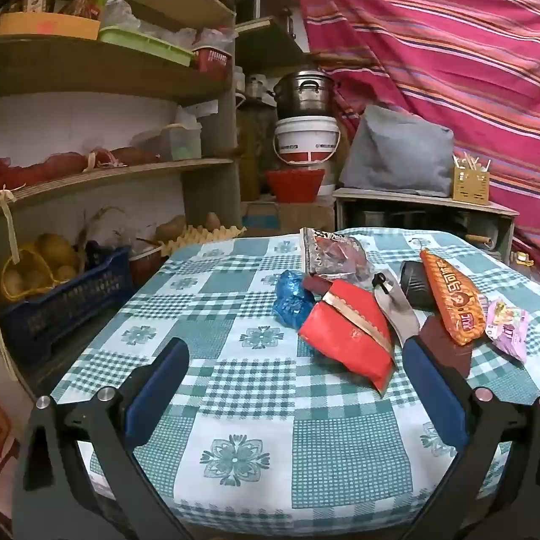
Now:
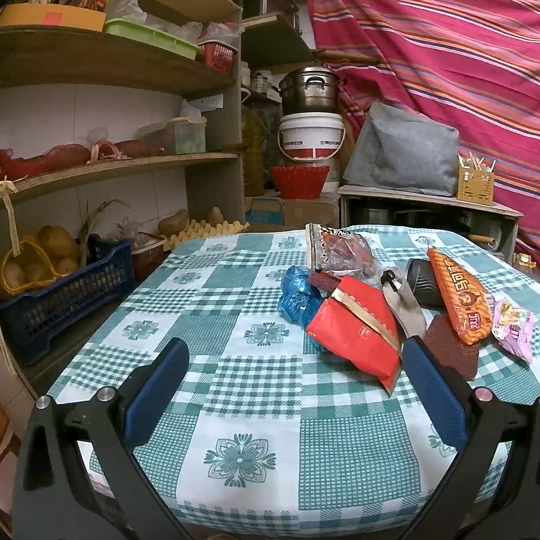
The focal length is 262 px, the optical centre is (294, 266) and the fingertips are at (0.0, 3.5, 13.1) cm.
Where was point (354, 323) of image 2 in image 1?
[346, 325]
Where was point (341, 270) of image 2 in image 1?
[334, 273]
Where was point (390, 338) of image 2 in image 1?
[381, 340]
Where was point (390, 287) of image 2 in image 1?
[381, 290]
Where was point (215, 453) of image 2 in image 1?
[211, 453]
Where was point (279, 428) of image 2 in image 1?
[273, 428]
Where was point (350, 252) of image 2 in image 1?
[343, 255]
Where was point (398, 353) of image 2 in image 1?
[390, 355]
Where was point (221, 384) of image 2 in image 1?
[217, 387]
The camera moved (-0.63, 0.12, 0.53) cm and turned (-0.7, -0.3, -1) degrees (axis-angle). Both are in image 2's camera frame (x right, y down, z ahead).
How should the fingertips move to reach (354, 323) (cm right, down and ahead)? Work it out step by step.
Same point in image 1: (346, 325)
Lens distortion: small
Corrected for the turn = (346, 325) rotated by (0.7, 0.3, 1) degrees = (346, 323)
Shift in x = 346 − 354 = -8 px, too small to triangulate
Depth by eye ≈ 20.9 cm
Right of the camera ≈ 5.0 cm
Down from the camera ≈ 4.7 cm
From the fingertips = (right, down, depth) − fingertips = (5.0, 4.7, 20.9) − (0.0, 3.5, 13.1) = (5.0, 1.2, 7.8) cm
Between the fingers? no
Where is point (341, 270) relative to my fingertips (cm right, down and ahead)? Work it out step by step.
Same point in image 1: (334, 273)
Lens distortion: small
Corrected for the turn = (334, 273) rotated by (0.7, 0.3, 1) degrees = (335, 271)
Shift in x = 335 − 341 = -6 px, too small to triangulate
Depth by eye ≈ 36.3 cm
Right of the camera = (x − centre x) × depth / focal length = (341 − 294) × 36.3 / 262 = 6.5 cm
Down from the camera = (y − centre y) × depth / focal length = (270 − 266) × 36.3 / 262 = 0.6 cm
From the fingertips = (right, down, depth) − fingertips = (6.5, 0.6, 36.3) − (0.0, 3.5, 13.1) = (6.5, -2.9, 23.2) cm
Between the fingers? no
